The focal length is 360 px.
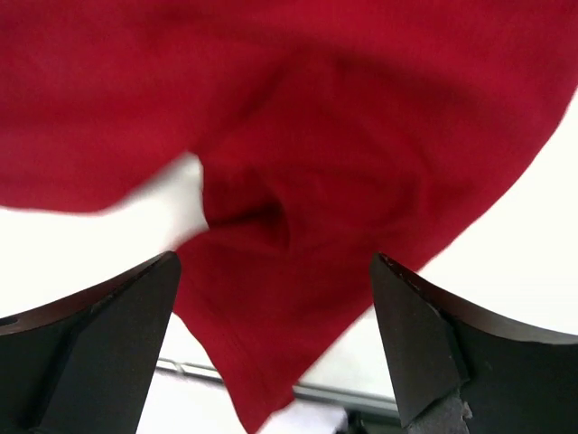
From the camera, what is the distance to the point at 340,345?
0.229 m

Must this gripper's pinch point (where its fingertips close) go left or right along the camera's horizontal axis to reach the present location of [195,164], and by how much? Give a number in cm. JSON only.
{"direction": "left", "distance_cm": 3.9}

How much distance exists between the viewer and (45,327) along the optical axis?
7.0 cm

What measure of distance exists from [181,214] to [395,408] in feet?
0.689

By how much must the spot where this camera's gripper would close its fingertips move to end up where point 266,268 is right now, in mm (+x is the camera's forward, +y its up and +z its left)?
(44, -9, 6)

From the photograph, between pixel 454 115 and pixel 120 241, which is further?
pixel 120 241

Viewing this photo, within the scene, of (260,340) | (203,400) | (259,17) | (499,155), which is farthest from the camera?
(203,400)

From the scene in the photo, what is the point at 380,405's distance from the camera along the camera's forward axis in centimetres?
26.0

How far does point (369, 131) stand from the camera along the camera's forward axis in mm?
154

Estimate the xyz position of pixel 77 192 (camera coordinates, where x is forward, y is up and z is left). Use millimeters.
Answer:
(174, 15, 106)

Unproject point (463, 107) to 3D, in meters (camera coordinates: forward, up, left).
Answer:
(0.146, 0.048, -0.073)

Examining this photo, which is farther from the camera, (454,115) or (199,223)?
(199,223)

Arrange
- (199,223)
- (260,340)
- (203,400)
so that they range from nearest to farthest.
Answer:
1. (199,223)
2. (260,340)
3. (203,400)

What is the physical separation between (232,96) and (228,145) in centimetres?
2.2

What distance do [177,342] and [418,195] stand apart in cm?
17.8

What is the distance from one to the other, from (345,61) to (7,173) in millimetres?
169

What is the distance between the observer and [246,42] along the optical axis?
0.457ft

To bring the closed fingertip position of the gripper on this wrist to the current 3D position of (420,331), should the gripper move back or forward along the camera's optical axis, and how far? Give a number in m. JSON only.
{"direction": "back", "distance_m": 0.054}

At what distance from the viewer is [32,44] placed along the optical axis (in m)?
0.142

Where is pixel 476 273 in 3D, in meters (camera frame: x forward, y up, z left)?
(0.195, -0.028, -0.104)

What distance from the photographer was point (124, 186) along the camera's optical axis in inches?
6.76

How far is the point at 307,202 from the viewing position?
0.564 feet

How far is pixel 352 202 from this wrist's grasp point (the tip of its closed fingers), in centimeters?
5.1

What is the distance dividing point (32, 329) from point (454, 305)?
96 mm

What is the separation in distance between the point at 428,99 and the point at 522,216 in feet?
0.272

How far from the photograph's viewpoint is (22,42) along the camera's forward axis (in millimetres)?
142

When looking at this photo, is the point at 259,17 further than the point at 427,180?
No
